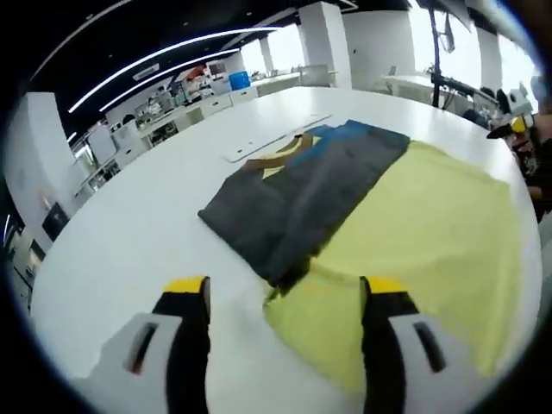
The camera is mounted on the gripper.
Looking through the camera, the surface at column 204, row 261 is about 17.1 cm away.
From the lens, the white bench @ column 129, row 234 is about 22.8 cm away.
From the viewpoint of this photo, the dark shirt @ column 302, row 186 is 22.0 cm away.
